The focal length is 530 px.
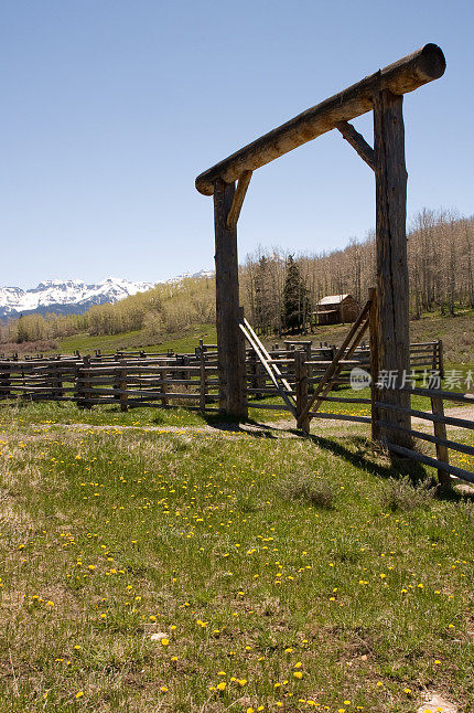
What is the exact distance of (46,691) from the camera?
10.6 ft

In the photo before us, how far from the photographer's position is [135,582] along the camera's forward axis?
4872mm

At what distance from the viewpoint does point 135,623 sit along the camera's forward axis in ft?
13.6

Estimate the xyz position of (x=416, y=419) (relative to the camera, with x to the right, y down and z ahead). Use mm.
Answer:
(5273, 1882, 15742)

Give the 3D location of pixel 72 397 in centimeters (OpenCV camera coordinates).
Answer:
(-542, 137, 1745)

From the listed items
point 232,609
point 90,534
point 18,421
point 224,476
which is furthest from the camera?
point 18,421

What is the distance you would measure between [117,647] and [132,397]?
1770cm

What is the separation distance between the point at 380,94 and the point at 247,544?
7.02m

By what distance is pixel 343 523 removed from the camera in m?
6.22

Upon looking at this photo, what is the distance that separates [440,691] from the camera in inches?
132

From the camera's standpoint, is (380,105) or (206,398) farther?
(206,398)

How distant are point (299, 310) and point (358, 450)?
57488mm

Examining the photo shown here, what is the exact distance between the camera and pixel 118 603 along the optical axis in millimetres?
4445

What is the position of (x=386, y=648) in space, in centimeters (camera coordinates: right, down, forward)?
(107, 209, 376)

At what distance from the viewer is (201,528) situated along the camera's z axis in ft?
20.1

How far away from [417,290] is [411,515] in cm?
6517

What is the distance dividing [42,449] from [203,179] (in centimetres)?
765

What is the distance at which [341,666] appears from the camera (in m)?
3.61

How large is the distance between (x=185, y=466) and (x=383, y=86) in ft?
21.5

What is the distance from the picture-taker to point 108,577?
4.88m

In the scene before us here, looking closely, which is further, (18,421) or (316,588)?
(18,421)

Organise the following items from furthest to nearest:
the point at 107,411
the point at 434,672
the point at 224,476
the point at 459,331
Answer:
the point at 459,331
the point at 107,411
the point at 224,476
the point at 434,672

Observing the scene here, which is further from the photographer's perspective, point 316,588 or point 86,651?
point 316,588
